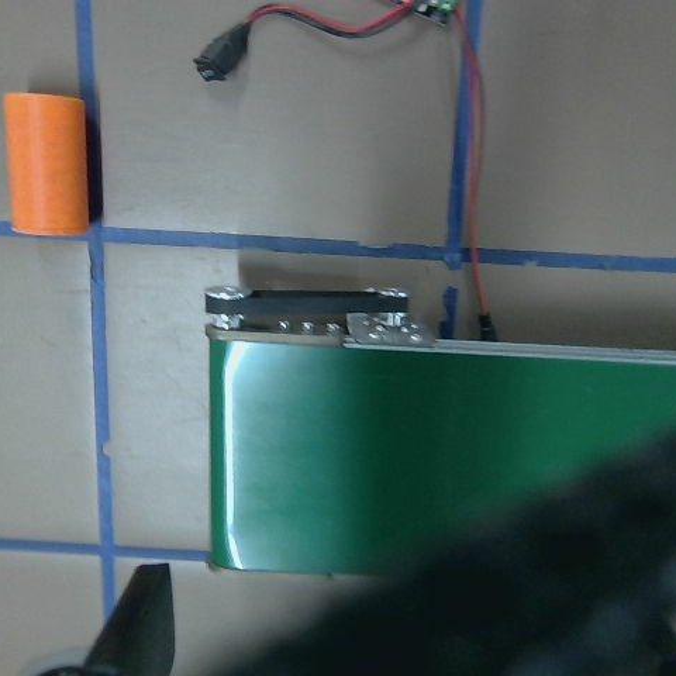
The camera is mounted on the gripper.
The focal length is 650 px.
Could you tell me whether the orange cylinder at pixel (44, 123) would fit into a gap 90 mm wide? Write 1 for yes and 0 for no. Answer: 1
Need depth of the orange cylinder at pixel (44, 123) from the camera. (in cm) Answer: It's 38.6 cm away.
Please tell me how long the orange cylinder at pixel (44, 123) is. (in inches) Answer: I'd put the orange cylinder at pixel (44, 123) at 3.2 in.
